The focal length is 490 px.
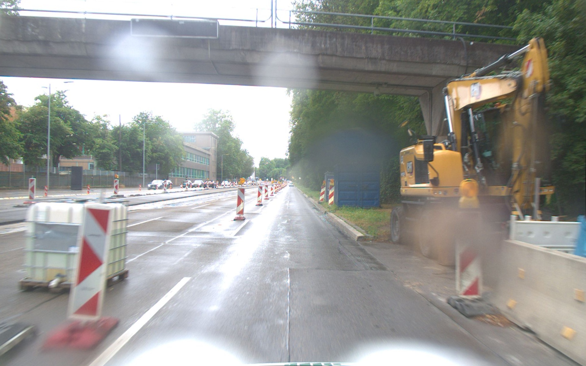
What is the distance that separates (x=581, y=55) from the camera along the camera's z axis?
1481cm

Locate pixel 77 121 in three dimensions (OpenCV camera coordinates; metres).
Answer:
(-25.89, -6.54, 57.88)

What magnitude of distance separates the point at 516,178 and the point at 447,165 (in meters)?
1.78

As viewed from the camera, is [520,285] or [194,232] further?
[194,232]

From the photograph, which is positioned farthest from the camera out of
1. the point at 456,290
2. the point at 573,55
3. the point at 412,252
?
the point at 573,55

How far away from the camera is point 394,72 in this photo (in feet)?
48.6

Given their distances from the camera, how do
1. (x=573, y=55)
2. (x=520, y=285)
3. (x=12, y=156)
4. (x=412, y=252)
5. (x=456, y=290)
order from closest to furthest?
(x=520, y=285) → (x=456, y=290) → (x=412, y=252) → (x=573, y=55) → (x=12, y=156)

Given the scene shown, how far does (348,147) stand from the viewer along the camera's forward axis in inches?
1660

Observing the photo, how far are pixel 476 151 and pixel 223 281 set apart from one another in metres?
6.88

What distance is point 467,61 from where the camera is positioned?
1468cm

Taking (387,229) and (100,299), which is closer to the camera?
(100,299)

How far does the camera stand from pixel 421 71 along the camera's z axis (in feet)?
48.5

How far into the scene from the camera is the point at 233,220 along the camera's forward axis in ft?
66.2

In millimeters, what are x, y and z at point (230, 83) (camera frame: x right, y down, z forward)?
(-2404, -3270, 17528)

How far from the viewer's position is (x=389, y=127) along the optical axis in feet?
80.8

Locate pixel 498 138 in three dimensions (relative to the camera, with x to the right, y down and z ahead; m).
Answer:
(4.73, -0.93, 11.58)

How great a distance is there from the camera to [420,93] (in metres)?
17.6

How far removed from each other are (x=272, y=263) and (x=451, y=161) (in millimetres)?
4362

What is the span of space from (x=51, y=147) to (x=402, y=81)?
156 ft

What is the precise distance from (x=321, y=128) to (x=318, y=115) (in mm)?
2188

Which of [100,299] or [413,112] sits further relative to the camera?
[413,112]

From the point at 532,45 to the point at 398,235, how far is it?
6301mm

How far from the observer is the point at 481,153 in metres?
11.4
